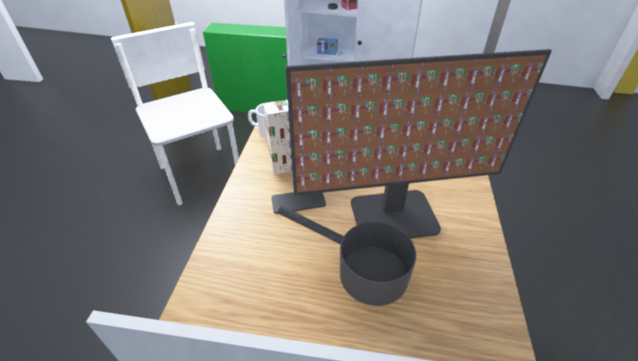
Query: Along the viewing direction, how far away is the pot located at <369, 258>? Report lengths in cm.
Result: 94.6 centimeters
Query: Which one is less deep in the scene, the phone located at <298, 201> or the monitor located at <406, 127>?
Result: the monitor
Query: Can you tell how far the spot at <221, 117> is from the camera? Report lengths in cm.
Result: 209.7 centimeters
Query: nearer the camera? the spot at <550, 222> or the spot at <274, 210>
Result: the spot at <274, 210>
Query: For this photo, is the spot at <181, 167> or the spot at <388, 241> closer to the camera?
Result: the spot at <388, 241>
